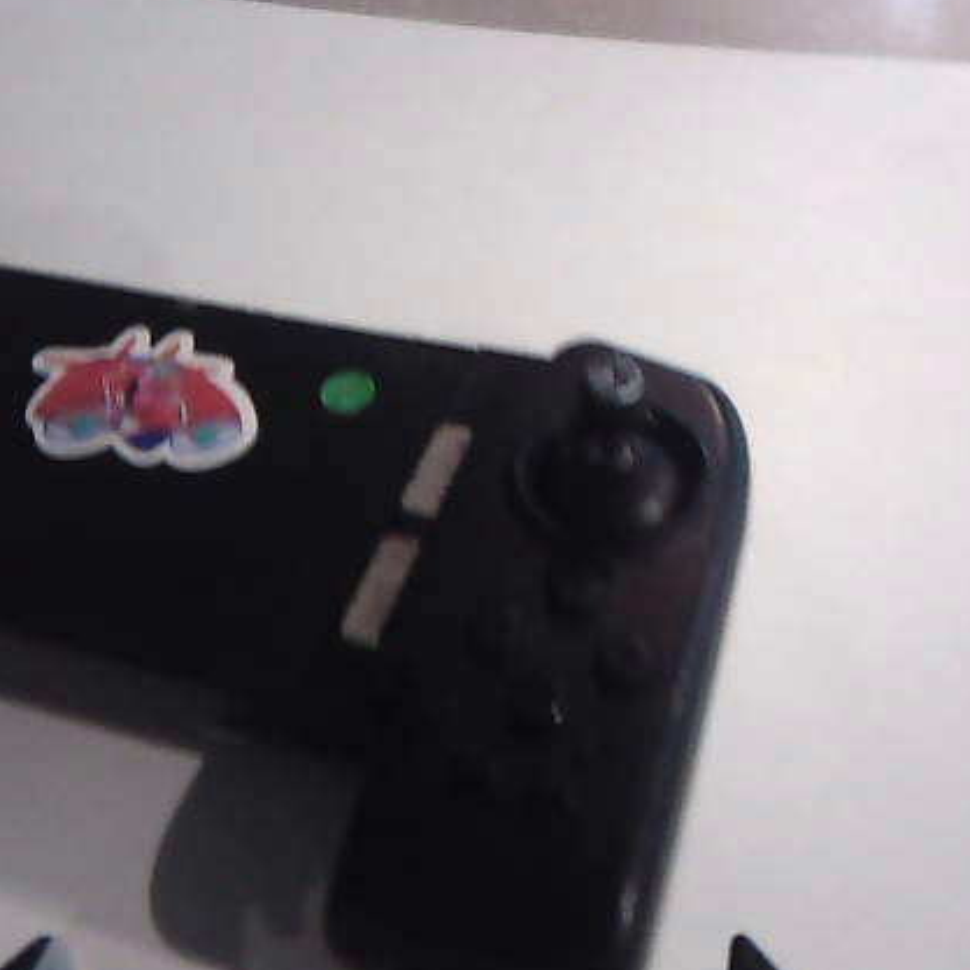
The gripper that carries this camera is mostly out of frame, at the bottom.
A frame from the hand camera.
Move the jaws to point at the green light: how far each way? Reply in plain English. Move 19 millimeters to the left and 5 millimeters up to align with the green light.
The remote control: how far in front of the fingers, along the direction the hand points? Reply in plain English. About 70 millimeters.
Give the sideways, vertical and forward/back distances from the fingertips to the glossy paper sticker. Reply in plain English. Estimate: 53 millimeters to the left, 2 millimeters up and 113 millimeters forward.
Would moving the gripper 50 millimeters in its pointing direction leave it still before the green light? Reply YES or NO. YES.
From the jaws, how far left or right is the remote control? Reply in plain English. Looks like 2 millimeters to the right.
